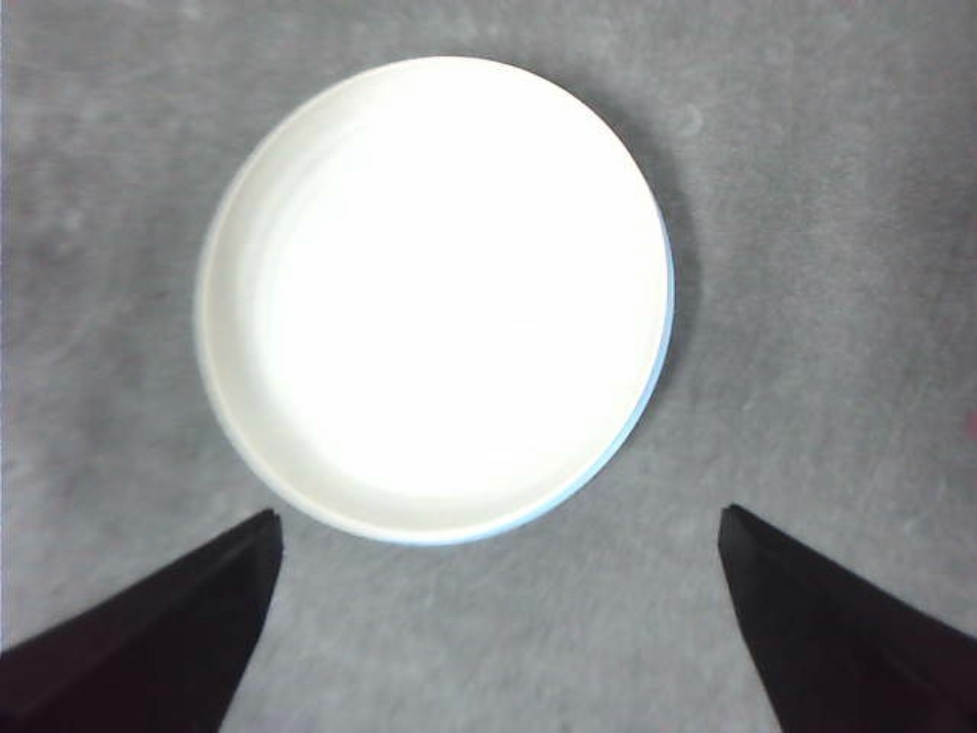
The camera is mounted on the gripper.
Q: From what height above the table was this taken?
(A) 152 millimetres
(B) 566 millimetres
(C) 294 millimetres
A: (C) 294 millimetres
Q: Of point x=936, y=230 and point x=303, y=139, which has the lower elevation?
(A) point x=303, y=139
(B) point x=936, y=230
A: (B) point x=936, y=230
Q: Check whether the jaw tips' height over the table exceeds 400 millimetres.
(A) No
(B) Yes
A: (A) No
